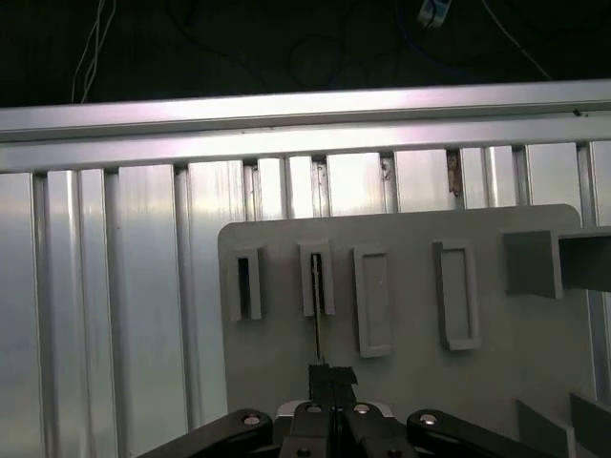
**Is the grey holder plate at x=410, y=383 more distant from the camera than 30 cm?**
No.

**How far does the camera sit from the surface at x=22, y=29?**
103.6 cm.

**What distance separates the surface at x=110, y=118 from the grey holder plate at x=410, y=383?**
22.6 cm.

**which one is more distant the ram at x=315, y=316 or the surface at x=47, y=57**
The surface at x=47, y=57.

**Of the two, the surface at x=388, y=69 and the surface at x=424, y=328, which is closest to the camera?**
The surface at x=424, y=328.

